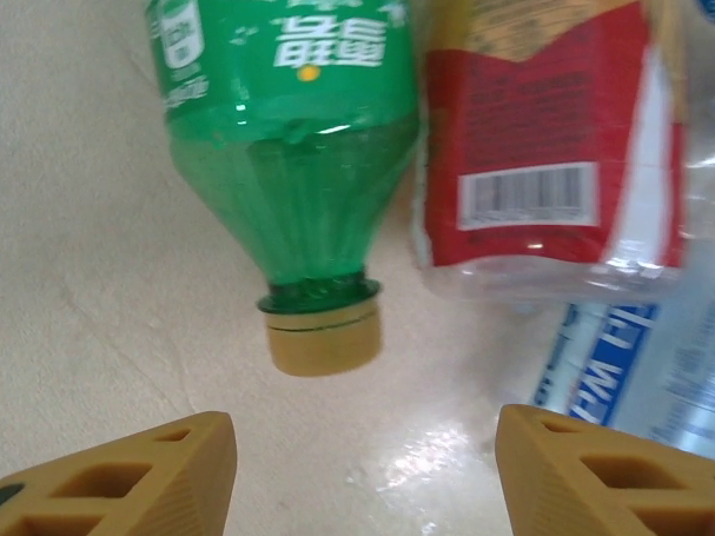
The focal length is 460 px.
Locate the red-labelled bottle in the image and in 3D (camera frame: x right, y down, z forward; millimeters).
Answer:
(540, 133), at (35, -26, 87)

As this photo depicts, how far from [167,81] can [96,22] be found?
67 mm

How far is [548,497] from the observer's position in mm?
70

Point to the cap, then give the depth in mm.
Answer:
[324, 339], 108 mm

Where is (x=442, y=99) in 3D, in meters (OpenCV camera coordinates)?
(0.019, -0.037, 0.101)

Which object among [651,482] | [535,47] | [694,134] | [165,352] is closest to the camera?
[651,482]

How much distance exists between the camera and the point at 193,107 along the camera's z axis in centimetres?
8.9

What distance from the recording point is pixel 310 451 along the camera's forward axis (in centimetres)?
15.9

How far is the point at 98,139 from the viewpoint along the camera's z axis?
0.458 feet

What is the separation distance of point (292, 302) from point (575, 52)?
79 millimetres

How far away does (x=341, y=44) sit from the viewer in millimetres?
84

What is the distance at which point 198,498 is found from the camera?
0.076m

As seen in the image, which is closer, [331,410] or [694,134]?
[694,134]

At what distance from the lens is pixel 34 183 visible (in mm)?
140

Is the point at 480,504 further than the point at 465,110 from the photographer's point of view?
Yes

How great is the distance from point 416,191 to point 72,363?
0.125 m

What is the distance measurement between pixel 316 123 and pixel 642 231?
0.206 feet

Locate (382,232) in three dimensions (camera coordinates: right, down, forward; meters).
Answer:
(0.008, -0.012, 0.150)

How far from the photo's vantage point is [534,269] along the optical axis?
0.089 metres
